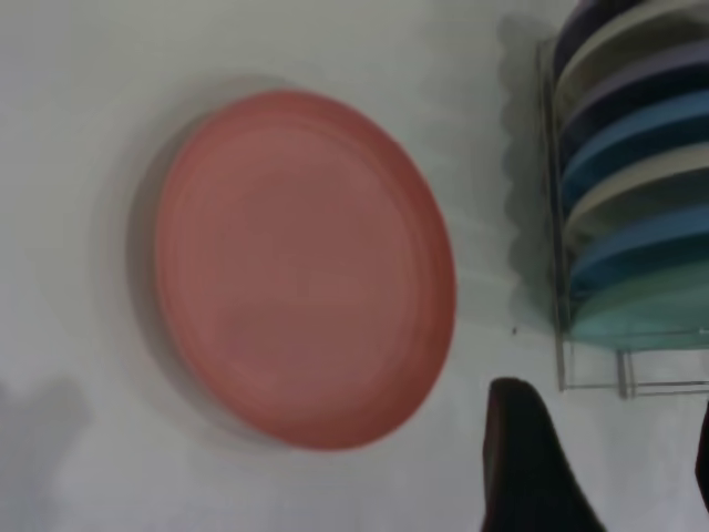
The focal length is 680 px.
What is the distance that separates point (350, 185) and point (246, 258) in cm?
8.1

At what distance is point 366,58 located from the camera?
0.422 meters

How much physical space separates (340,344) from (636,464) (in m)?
0.294

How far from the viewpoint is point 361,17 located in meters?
0.424

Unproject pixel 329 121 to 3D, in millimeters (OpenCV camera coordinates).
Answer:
(-18, -85, 376)

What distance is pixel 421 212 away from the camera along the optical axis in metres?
0.406

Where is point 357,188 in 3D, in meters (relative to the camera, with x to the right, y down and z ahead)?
(-0.003, -0.049, 0.385)

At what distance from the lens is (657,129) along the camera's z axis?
0.398 m

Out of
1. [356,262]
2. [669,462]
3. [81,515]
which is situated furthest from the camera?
[669,462]

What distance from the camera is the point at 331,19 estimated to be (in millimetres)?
408

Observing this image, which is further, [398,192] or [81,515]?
[398,192]

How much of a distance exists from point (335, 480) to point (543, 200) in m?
0.273

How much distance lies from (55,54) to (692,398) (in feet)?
1.783

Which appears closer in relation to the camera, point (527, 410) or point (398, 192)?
point (527, 410)

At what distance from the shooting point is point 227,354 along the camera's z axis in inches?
12.64

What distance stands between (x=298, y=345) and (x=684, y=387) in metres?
0.389

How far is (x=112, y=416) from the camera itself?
0.954 ft

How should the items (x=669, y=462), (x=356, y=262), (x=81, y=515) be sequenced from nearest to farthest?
(x=81, y=515) → (x=356, y=262) → (x=669, y=462)

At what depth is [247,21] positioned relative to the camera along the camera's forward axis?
14.52 inches

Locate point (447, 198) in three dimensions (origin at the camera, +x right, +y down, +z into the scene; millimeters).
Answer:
(57, -50, 451)

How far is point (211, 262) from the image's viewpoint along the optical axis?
32.5cm

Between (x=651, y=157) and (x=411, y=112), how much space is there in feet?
0.485

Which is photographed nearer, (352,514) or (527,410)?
(527,410)
